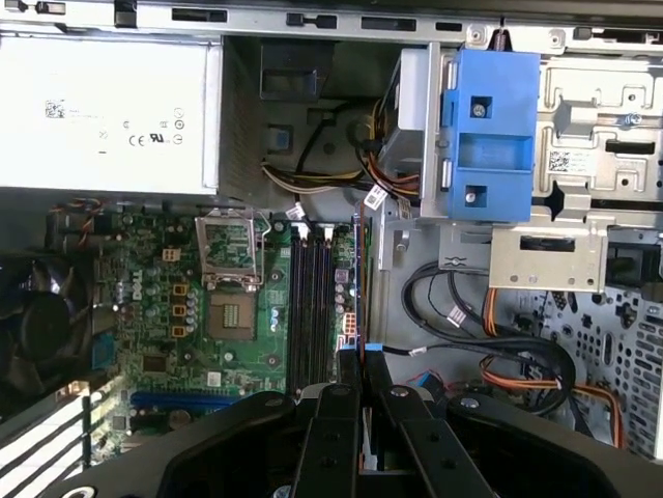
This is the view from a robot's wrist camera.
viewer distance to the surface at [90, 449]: 14.6 inches
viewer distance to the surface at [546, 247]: 8.3 inches
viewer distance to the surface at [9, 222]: 10.2 inches
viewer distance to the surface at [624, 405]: 9.8 inches
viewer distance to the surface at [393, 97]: 9.4 inches
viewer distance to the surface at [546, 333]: 13.4 inches
